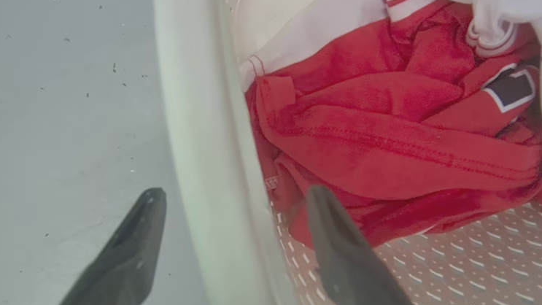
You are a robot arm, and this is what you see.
Q1. Is the spot at pixel [457, 246] farther from the camera than the spot at pixel [189, 280], or is it the other way around?
A1. Farther: the spot at pixel [189, 280]

Q2. What distance is there between the spot at pixel [25, 224] and the spot at pixel [465, 90]? No need to be exact.
A2. Just about 30 cm.

Q3. How much further away from here is the spot at pixel [371, 160] than the spot at pixel [109, 284]? No need to be exact.
A3. 13 cm behind.

